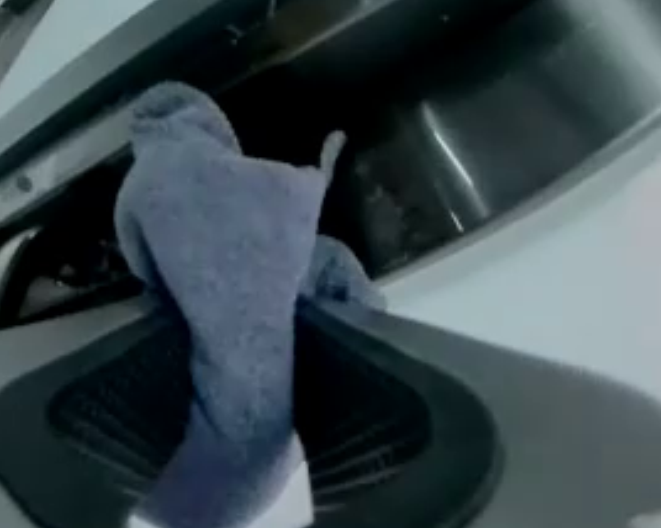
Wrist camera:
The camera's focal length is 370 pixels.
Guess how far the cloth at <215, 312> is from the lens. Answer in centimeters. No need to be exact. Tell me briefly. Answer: Depth: 10 cm.
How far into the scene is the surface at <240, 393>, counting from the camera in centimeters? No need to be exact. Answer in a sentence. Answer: The surface at <240, 393> sits about 11 cm away.
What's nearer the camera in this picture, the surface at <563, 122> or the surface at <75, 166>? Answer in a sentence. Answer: The surface at <563, 122> is in front.
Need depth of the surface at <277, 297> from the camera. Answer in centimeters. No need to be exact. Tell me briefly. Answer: 10 cm from the camera.
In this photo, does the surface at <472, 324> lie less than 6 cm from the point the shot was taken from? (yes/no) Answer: No.
